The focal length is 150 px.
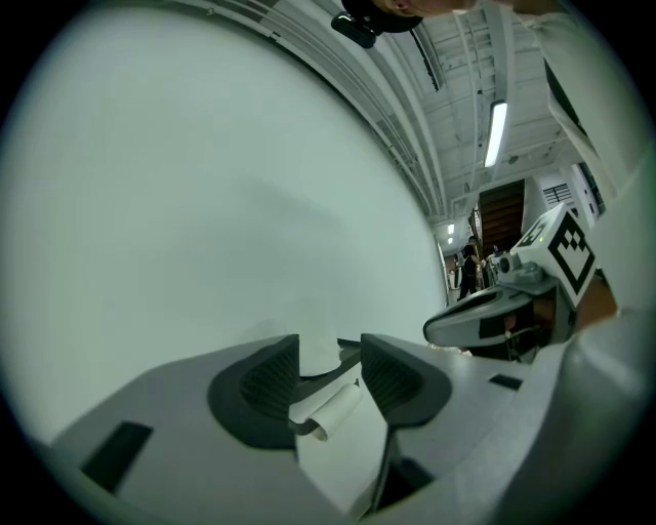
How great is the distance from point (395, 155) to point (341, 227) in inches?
60.49

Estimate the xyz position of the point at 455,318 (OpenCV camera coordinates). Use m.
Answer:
(0.119, 0.054, 0.117)

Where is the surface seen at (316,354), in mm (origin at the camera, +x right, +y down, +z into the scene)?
(-16, 115, 174)

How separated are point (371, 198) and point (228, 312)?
0.736m

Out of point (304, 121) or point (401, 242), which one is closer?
point (304, 121)

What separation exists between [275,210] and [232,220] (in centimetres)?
8.9

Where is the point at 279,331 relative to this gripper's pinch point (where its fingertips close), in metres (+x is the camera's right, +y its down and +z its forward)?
(-0.088, 0.060, 0.120)

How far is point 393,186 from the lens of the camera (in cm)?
120.8

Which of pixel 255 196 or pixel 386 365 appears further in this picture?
pixel 255 196

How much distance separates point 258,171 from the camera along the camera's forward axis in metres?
0.270

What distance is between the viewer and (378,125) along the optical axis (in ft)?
3.754

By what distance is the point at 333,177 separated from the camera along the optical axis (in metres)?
0.485

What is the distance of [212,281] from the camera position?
0.584 ft

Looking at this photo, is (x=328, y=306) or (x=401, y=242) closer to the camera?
(x=328, y=306)

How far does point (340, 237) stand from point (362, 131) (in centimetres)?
118.4

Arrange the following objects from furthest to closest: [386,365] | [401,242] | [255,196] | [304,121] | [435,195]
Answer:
[435,195] → [401,242] → [304,121] → [255,196] → [386,365]

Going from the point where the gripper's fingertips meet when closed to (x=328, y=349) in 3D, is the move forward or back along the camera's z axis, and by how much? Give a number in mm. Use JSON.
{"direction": "forward", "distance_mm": 73}

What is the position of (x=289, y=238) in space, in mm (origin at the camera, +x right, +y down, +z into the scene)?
(-77, -45, 293)

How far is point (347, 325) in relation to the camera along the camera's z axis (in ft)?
1.183

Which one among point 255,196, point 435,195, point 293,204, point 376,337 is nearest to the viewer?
point 376,337

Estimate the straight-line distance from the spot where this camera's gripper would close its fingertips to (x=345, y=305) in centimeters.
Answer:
27.0

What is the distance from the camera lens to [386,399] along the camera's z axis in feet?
0.235

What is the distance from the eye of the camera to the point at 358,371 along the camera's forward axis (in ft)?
1.125

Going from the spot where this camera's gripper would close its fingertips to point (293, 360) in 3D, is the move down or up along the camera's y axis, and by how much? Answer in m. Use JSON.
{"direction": "down", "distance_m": 0.020}

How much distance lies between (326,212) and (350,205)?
0.508 ft

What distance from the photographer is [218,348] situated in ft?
0.527

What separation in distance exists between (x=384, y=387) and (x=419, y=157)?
208.2 cm
